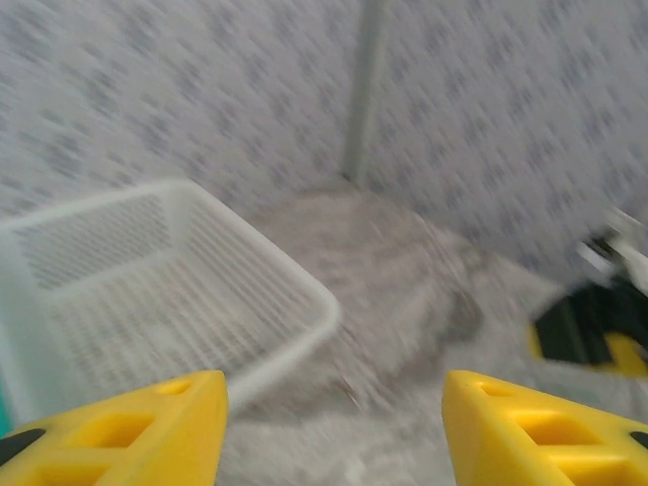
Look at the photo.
Q1. Given the surface at [581, 321] and the surface at [128, 130], return the one closer to the camera.
A1. the surface at [581, 321]

Q2. From where this photo was taken, how far away is the surface at [239, 122]? (Unit: mm) No need to be exact.
A2. 636 mm

Q3. For this image, determine the depth of the surface at [230, 453]. (Unit: mm) No need to be exact.
A3. 369 mm

